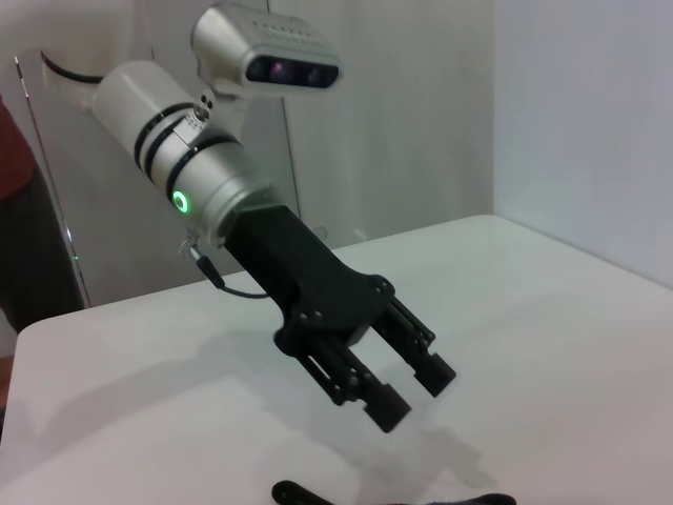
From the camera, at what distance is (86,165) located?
1590 mm

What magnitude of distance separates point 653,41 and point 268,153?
52.20 inches

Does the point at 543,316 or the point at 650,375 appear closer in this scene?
the point at 650,375

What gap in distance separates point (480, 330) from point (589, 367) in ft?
0.315

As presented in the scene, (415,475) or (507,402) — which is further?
(507,402)

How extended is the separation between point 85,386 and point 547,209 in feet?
1.658

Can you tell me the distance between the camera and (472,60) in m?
1.034

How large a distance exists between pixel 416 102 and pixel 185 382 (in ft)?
2.749

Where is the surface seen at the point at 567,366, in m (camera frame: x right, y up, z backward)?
(0.173, -0.087, -0.497)

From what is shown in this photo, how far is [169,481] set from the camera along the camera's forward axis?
41.2cm

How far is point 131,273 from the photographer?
174.4 centimetres

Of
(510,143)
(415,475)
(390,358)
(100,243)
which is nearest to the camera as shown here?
(415,475)

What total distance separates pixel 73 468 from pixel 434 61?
2.987 feet

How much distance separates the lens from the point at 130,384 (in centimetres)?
51.9

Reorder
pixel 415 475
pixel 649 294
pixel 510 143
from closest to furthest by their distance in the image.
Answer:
pixel 415 475, pixel 649 294, pixel 510 143

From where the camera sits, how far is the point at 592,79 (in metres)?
0.610

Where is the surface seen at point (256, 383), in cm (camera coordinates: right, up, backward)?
(-6.9, -10.2, -50.6)

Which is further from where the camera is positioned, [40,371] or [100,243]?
[100,243]

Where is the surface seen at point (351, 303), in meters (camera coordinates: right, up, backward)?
(0.004, -0.026, -0.335)

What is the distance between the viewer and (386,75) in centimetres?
127.7

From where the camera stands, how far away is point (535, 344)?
0.529 meters

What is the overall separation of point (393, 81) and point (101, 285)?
0.978m

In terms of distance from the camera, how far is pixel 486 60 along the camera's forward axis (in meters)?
1.005
